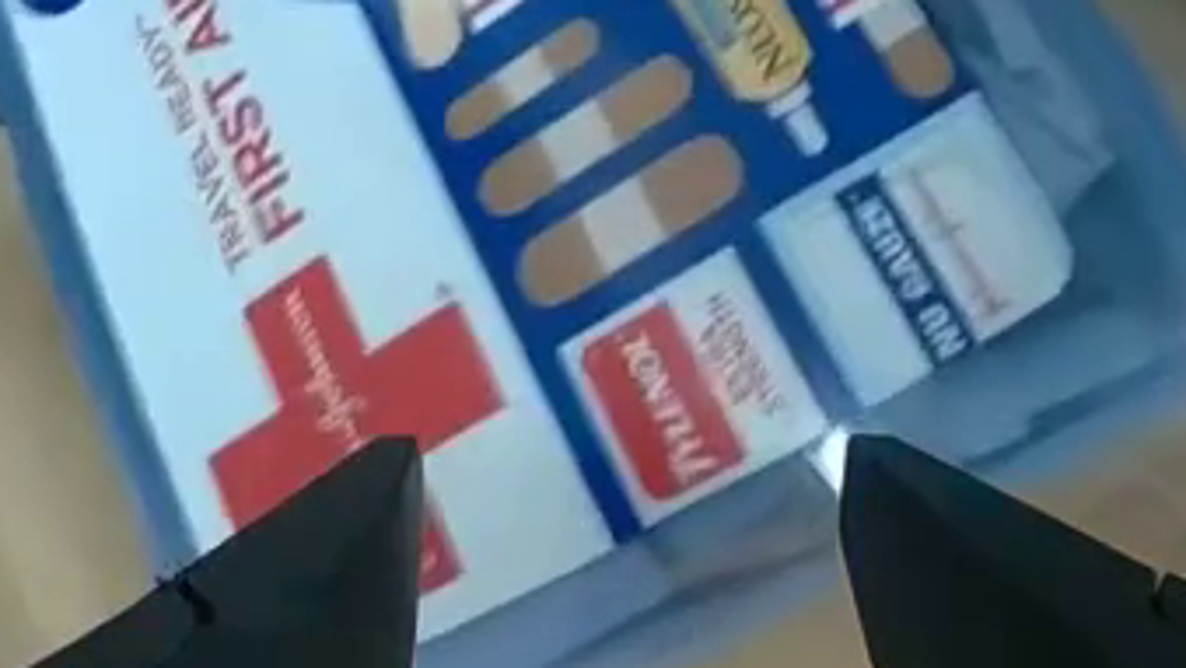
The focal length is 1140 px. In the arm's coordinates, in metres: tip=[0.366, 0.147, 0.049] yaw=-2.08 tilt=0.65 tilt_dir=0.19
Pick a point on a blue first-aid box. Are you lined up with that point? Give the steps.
Blue first-aid box: at (537, 173)
Going straight down, the gripper lands at: (721, 495)
Error right in the image ≈ -0.020 m
Error up in the image ≈ 0.037 m
Image right, in the arm's axes = (cos(yaw), sin(yaw)) = (cos(-2.08), sin(-2.08)) = (-0.487, -0.873)
Image up, in the arm's axes = (-sin(yaw), cos(yaw)) = (0.873, -0.487)
Move = error right × image right + error up × image up = -0.020 × (-0.487, -0.873) + 0.037 × (0.873, -0.487) = (0.042, -0.001) m
Target = tip + move = (0.366, 0.147) + (0.042, -0.001) = (0.408, 0.146) m
Distance to move = √(0.042² + (-0.001)²) = 0.042 m
Lined up (within 0.02 m)? 0.042 ≥ 0.02, so no
